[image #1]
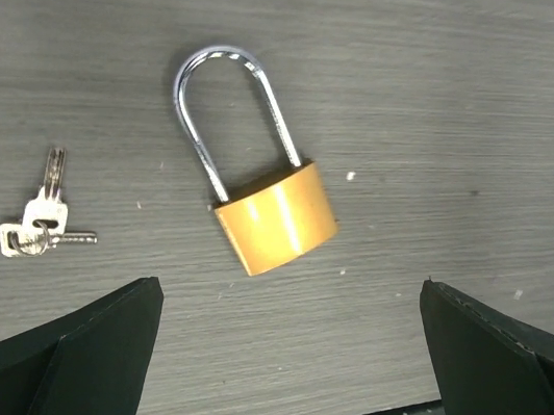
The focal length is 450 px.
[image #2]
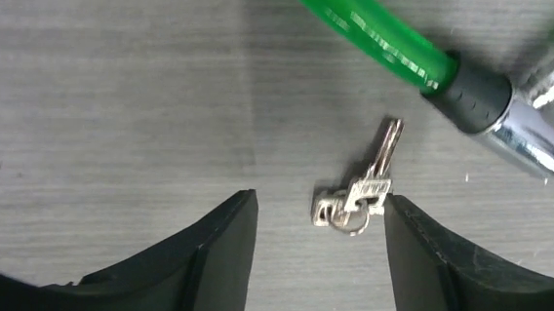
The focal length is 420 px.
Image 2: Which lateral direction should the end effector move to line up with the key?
Right
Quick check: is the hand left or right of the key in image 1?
Right
